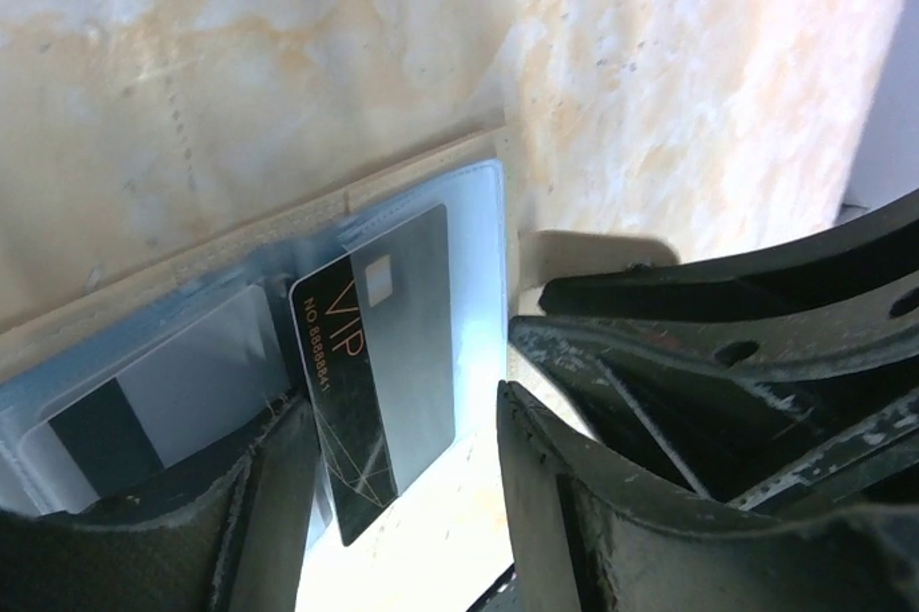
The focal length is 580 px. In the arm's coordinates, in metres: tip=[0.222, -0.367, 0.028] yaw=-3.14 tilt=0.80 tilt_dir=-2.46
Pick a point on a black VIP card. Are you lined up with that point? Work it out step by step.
Black VIP card: pixel (322, 299)
Spot straight below the gripper: (380, 379)
Gap right in the image ~ -0.019 m
Gap up in the image ~ 0.029 m
Image right, in the arm's axes = (cos(yaw), sin(yaw)) = (cos(-3.14), sin(-3.14)) = (-1.000, -0.002)
Image up, in the arm's axes = (-sin(yaw), cos(yaw)) = (0.002, -1.000)
Move = gap right * image right + gap up * image up = -0.019 * (-1.000, -0.002) + 0.029 * (0.002, -1.000) = (0.019, -0.029) m
New position = tip + move = (0.222, -0.367) + (0.019, -0.029) = (0.241, -0.396) m
Length of the move = sqrt(0.019**2 + (-0.029)**2) = 0.035 m
Lined up (within 0.02 m)? 0.035 >= 0.02, so no
